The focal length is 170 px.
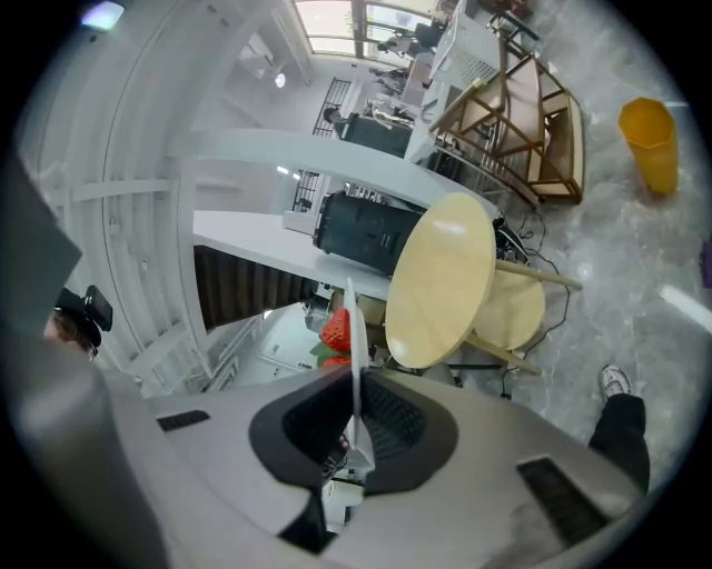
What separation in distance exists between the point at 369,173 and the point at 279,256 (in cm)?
83.6

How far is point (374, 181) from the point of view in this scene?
940 mm

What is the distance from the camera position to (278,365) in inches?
110.39

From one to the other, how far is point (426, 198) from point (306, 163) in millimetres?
791

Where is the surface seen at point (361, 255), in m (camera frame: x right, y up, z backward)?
(0.025, 0.170, -1.056)

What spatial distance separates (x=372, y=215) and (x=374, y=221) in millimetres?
41

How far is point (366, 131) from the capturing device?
1009 millimetres

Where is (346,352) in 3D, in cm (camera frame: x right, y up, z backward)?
(-0.8, -5.5, -12.3)

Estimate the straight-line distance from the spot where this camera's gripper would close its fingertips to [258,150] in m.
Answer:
1.374

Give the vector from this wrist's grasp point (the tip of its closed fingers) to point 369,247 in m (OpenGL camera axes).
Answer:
(0.086, 0.266, -0.917)

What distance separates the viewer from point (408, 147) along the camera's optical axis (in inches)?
37.03

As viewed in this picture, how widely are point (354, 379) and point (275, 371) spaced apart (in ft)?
11.207

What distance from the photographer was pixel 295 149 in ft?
2.852

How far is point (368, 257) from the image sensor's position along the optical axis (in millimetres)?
1061

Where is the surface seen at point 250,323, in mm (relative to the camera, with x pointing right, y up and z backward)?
(-2161, -863, -3030)

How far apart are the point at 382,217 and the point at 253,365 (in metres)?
3.340

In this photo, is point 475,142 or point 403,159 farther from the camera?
point 403,159

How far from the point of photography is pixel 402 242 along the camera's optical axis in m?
1.002

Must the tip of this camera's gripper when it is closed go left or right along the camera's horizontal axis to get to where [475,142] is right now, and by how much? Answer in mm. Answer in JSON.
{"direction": "right", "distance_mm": 557}

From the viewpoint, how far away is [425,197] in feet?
3.129

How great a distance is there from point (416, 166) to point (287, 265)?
3.493 feet

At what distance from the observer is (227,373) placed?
2247mm

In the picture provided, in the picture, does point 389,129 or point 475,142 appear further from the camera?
point 389,129
